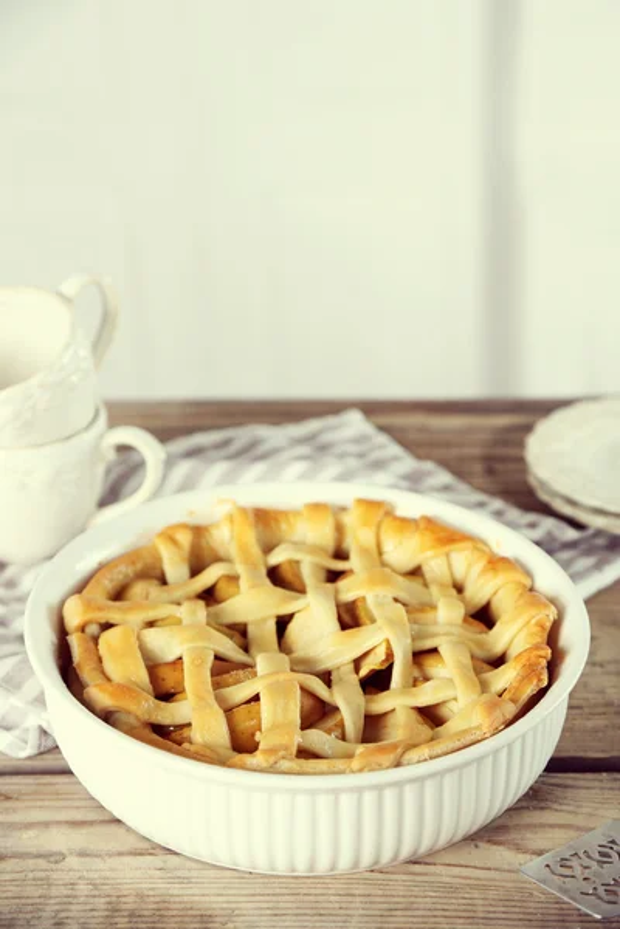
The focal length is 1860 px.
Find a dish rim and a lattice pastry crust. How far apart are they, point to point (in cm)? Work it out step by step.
Dish rim: at (285, 496), depth ≈ 103.2 cm
Lattice pastry crust: at (310, 640), depth ≈ 92.2 cm
Difference in the image plane ≈ 7.1 cm
Depth difference = 103.2 − 92.2 = 11.0 cm
Total distance = √(difference in the image plane² + depth difference²) = √(7.1² + 11.0²) = 13.1 cm
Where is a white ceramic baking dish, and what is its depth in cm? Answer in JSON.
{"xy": [301, 799], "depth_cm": 79.7}
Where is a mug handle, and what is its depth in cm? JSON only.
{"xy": [151, 466], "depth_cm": 108.5}
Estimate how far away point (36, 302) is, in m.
1.082
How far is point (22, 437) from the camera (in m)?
1.009
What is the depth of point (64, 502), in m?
1.040
